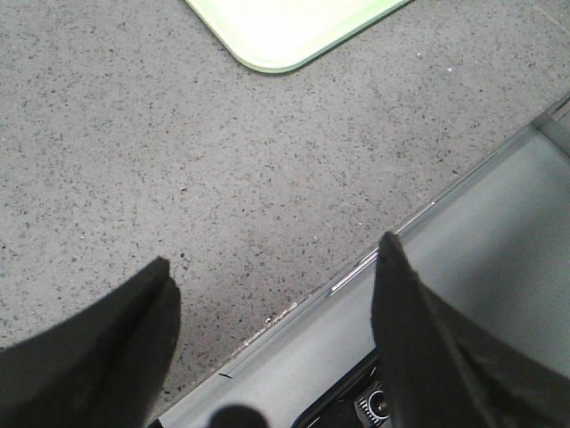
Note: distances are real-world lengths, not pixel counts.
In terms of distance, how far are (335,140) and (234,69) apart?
0.089 m

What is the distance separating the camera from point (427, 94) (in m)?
0.316

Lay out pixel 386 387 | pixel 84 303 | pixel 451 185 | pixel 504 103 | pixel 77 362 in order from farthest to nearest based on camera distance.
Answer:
1. pixel 504 103
2. pixel 451 185
3. pixel 84 303
4. pixel 386 387
5. pixel 77 362

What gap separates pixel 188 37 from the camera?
1.055 ft

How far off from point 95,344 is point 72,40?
0.299 metres

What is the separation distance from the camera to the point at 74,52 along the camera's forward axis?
1.016ft

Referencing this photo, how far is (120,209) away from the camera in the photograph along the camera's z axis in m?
0.266

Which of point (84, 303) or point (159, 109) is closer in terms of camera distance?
point (84, 303)

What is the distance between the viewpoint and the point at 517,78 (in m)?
0.328

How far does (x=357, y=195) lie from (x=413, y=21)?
15.9 centimetres

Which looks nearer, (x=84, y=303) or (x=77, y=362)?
(x=77, y=362)

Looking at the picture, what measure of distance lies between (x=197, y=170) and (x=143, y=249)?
0.193 ft

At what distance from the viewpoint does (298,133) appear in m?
0.296

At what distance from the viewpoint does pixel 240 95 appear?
0.305 meters

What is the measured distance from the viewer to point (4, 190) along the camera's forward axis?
0.266 m

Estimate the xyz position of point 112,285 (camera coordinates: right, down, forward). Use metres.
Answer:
(-0.098, 0.051, 0.248)

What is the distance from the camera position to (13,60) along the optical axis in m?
0.303

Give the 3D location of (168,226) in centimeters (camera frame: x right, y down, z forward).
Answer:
(-7.1, 2.0, 26.4)

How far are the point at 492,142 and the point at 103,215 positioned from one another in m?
0.259

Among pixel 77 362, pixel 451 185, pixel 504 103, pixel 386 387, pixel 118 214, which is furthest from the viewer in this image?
pixel 504 103

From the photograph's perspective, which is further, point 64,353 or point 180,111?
point 180,111

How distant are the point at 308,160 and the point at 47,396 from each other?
9.32 inches

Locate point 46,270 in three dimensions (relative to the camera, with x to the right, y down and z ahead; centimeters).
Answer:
(-13.5, 4.3, 24.9)
